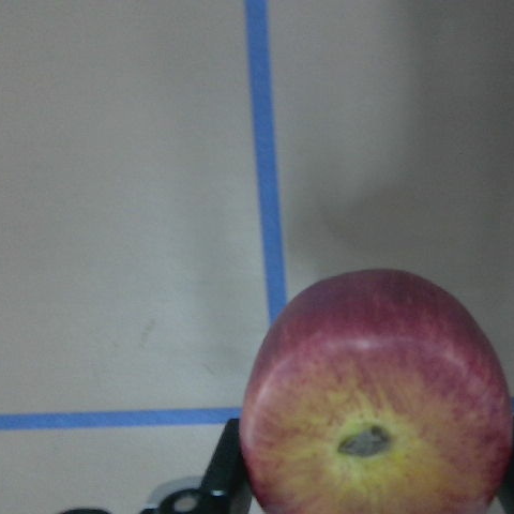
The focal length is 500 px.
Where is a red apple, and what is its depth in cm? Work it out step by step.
Pixel: (377, 412)
Edge pixels: (246, 391), (508, 391)
Size in the image = 508 - 246 = 262 px
Actual size: about 6.7 cm
Depth = focal length * actual size / size in the image = 500 * 6.7 / 262 = 12.8 cm
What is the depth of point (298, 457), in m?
0.124
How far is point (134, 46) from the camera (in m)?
0.223
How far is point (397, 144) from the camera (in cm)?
23.0
